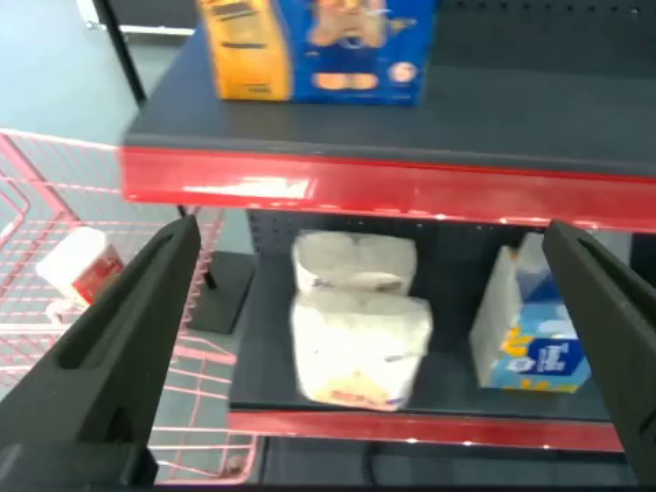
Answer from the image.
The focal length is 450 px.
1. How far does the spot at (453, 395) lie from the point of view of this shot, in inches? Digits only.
24.7
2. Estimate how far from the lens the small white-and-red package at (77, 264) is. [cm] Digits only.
60.3
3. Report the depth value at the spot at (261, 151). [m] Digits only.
0.313
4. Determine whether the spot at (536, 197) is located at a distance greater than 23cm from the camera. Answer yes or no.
Yes.
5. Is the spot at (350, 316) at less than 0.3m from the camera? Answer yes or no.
No.
